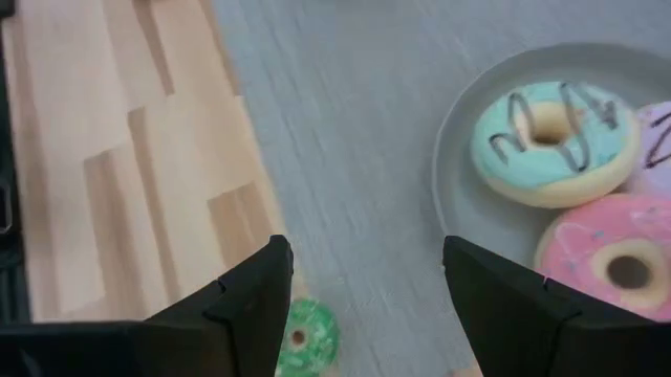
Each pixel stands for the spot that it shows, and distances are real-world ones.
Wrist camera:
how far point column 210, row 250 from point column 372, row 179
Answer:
Around 12.1 centimeters, point to point.
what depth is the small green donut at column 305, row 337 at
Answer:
The depth is 19.4 centimeters.
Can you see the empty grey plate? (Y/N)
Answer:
N
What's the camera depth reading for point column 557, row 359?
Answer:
The camera is 5.9 centimeters from point column 557, row 359.
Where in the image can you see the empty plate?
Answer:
There isn't an empty plate in this view.
